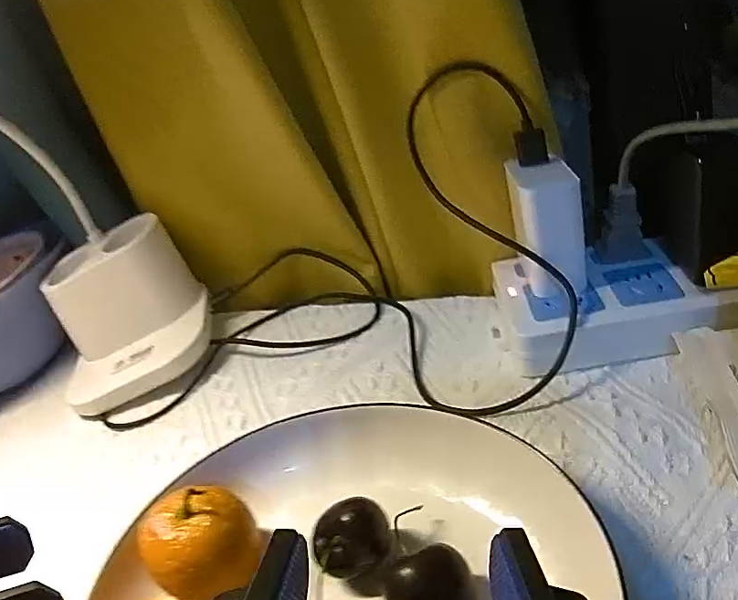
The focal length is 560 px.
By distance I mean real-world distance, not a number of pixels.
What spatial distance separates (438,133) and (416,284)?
3.88 inches

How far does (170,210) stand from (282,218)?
0.248 feet

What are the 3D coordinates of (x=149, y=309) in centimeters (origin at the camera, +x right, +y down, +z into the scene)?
(-13.5, 0.2, 33.1)

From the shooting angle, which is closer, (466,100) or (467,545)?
(467,545)

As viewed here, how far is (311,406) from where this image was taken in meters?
0.272

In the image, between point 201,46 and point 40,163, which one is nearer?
point 201,46

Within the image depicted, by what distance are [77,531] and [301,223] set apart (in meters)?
0.210

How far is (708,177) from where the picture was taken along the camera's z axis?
207mm

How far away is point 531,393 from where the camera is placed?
0.750ft

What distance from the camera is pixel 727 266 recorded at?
0.656ft

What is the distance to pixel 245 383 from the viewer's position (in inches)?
11.88

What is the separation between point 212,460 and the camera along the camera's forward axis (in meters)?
0.211

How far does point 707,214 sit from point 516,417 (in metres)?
0.126

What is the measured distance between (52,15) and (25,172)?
4.02 inches

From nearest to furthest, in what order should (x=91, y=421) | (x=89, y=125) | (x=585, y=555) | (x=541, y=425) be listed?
(x=585, y=555) → (x=541, y=425) → (x=91, y=421) → (x=89, y=125)

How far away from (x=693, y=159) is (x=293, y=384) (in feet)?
0.732

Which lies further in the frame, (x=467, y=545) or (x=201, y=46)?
(x=201, y=46)

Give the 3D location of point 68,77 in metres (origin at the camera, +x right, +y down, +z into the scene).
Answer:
(-0.193, -0.152, 0.309)

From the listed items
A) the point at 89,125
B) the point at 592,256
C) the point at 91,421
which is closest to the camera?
the point at 592,256

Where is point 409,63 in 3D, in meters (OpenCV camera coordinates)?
(0.018, -0.113, 0.251)

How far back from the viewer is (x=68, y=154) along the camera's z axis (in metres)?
0.312

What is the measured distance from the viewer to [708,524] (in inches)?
6.33

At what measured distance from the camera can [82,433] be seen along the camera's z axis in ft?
0.973
